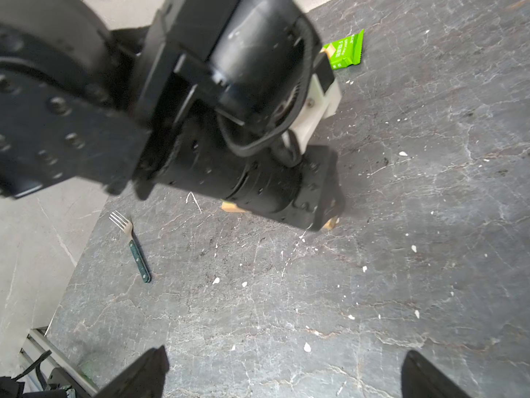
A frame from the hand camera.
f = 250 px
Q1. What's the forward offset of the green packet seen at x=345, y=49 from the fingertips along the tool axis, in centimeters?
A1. 37.4cm

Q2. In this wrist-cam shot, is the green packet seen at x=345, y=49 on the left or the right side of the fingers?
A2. right

